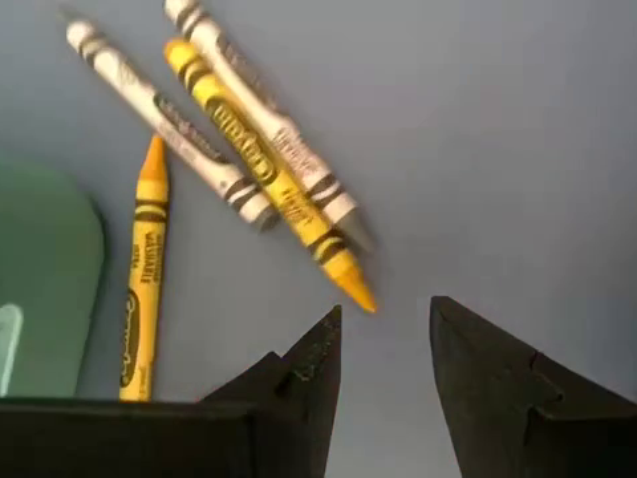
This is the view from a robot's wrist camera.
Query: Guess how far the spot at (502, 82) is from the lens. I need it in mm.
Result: 114 millimetres
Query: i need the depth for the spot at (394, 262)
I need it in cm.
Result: 11.9 centimetres
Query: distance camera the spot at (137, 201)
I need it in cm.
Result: 12.4 centimetres
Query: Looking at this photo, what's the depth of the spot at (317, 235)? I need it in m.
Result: 0.115 metres
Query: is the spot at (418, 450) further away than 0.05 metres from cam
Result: yes
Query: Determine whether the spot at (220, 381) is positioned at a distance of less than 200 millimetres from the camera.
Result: yes
